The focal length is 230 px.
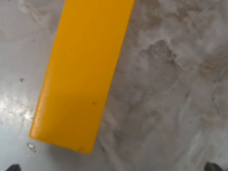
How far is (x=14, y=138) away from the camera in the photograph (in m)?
0.120

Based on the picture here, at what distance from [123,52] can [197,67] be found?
40 mm

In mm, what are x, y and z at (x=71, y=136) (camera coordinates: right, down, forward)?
(-19, 20, 105)

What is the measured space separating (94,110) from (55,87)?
0.78 inches

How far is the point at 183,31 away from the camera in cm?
11.3

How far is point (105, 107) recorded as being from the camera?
0.119m

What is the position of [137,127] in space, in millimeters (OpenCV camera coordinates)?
(12, 20, 123)

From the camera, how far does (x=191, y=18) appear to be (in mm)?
112

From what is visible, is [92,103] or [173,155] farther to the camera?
[173,155]

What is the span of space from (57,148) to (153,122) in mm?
51

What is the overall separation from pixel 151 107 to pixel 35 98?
6.0 cm

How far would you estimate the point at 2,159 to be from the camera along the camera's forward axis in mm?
122

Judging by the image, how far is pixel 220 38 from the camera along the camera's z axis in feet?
0.377

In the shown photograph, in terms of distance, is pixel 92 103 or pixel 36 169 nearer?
pixel 92 103

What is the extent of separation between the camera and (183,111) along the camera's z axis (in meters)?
0.122

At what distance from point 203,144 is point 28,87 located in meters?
0.096

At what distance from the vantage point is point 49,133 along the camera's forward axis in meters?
0.104

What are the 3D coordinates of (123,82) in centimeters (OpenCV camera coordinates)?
(0.5, -0.2, 11.7)

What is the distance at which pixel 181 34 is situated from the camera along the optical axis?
0.372 ft
